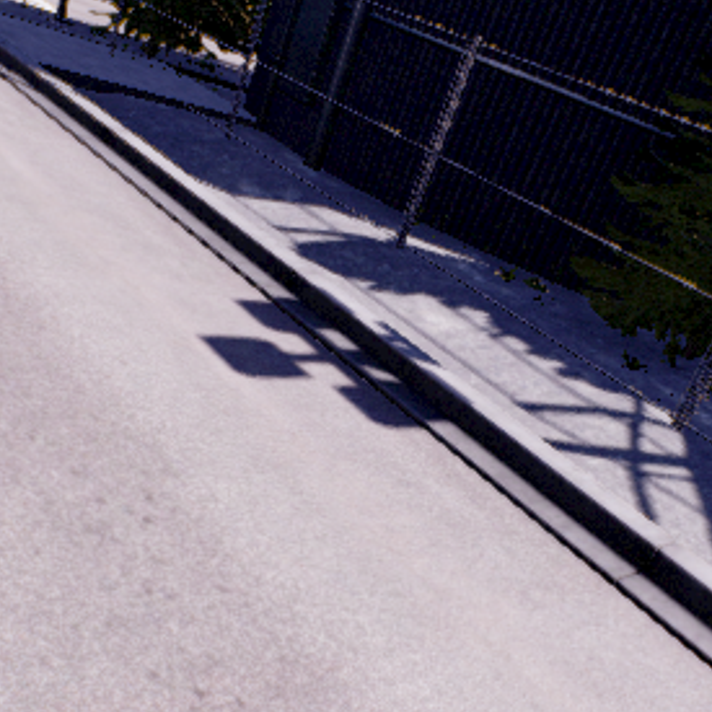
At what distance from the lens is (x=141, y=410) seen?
19.3 feet

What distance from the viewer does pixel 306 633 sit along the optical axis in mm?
4278

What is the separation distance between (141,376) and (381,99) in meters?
10.9

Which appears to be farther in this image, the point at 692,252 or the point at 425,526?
the point at 692,252

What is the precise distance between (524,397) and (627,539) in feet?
11.2

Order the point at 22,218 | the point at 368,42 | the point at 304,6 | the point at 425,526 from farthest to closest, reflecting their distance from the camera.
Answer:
1. the point at 304,6
2. the point at 368,42
3. the point at 22,218
4. the point at 425,526

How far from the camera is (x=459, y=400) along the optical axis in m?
7.45

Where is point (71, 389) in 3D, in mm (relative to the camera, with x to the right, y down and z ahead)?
(-1929, 258, 5817)

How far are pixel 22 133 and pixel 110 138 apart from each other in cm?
127

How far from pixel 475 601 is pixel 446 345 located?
216 inches

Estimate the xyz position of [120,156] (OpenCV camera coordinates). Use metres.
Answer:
(-3.26, -2.74, 12.16)

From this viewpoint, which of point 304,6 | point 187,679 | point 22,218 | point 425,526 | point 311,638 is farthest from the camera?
point 304,6

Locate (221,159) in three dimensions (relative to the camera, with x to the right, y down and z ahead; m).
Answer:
(-2.30, -3.38, 15.06)

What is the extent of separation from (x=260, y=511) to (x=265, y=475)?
18.1 inches

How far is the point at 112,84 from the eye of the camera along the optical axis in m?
16.5

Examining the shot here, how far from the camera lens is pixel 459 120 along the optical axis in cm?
1498

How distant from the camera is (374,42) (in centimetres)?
1599

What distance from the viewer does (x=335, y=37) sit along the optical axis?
16.7 m

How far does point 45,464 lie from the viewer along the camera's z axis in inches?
193

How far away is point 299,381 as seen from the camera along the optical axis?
285 inches

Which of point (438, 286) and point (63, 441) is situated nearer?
point (63, 441)

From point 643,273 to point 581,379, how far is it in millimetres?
4237

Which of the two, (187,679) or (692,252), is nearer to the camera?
(187,679)
